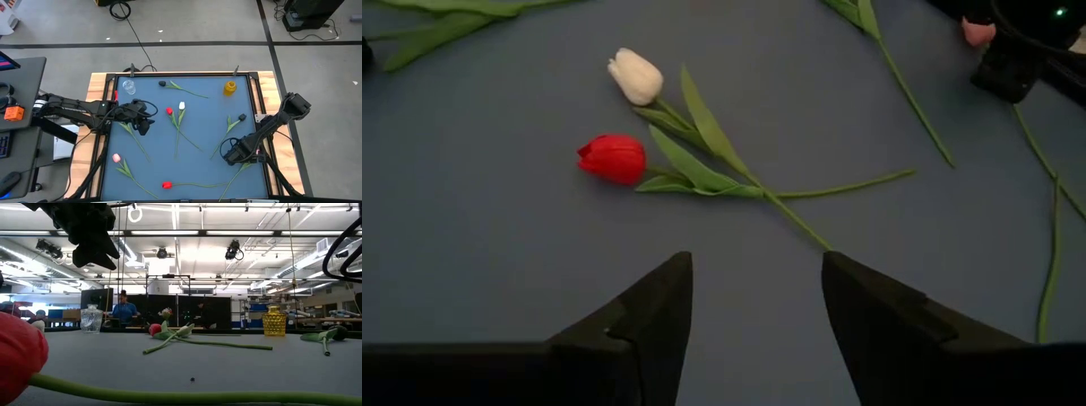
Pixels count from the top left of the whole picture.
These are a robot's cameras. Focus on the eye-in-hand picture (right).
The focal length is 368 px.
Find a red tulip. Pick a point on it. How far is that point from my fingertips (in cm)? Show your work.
Where the fingertips would meet: at (760, 270), depth ≈ 11.0 cm
Red tulip: at (613, 158), depth ≈ 25.3 cm
Forward = object depth - fingertip depth = 25.3 - 11.0 = 14.3 cm
Right of the fingertips ≈ -8.8 cm
Down from the fingertips ≈ -5.2 cm
Distance = sqrt(forward^2 + right^2 + down^2) = sqrt(14.3^2 + (-8.8)^2 + (-5.2)^2) = 17.6 cm
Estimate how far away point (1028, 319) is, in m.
0.338
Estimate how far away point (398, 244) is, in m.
0.220
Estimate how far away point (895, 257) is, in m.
0.323
